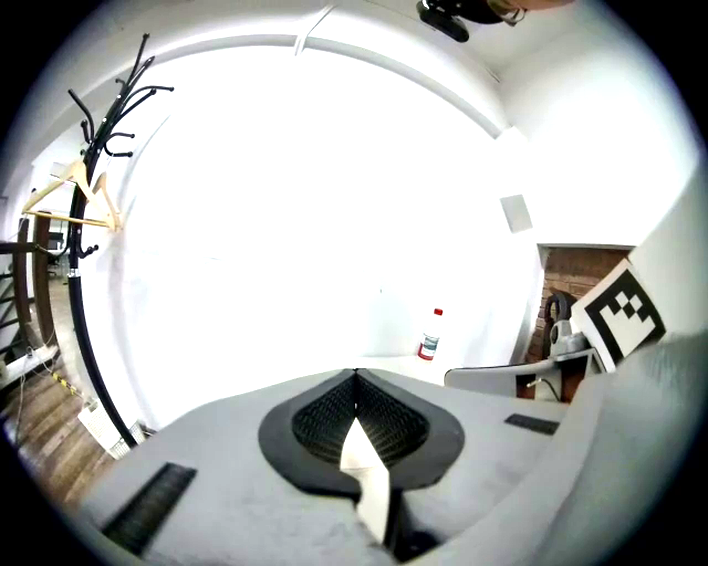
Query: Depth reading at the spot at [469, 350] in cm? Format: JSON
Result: {"answer_cm": 79.9}
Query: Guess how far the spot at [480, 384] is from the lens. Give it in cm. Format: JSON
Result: {"answer_cm": 11.3}
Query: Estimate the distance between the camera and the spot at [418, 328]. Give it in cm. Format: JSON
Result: {"answer_cm": 67.5}
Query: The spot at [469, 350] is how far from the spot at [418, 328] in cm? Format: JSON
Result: {"answer_cm": 43.7}
